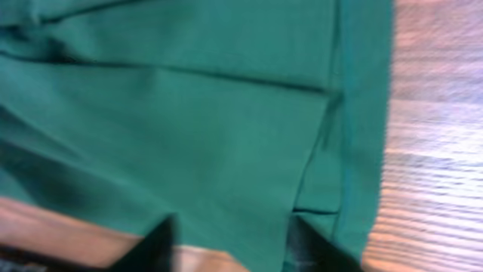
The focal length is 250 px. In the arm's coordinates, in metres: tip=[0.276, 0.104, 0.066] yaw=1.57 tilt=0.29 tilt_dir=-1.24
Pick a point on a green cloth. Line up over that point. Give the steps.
Green cloth: pixel (193, 108)
Where the gripper would land: (271, 132)
Gap right in the image ~ -0.054 m
Gap up in the image ~ 0.010 m
Image right, in the arm's axes = (cos(yaw), sin(yaw)) = (cos(1.57), sin(1.57)) = (0.001, 1.000)
Image up, in the arm's axes = (-sin(yaw), cos(yaw)) = (-1.000, 0.001)
Move = gap right * image right + gap up * image up = -0.054 * (0.001, 1.000) + 0.010 * (-1.000, 0.001) = (-0.010, -0.054) m
Target = tip + move = (0.276, 0.104) + (-0.010, -0.054) = (0.266, 0.050) m
Length of the move = sqrt((-0.010)**2 + (-0.054)**2) = 0.055 m
Lined up to begin with (within 0.02 m)? 0.055 >= 0.02, so no
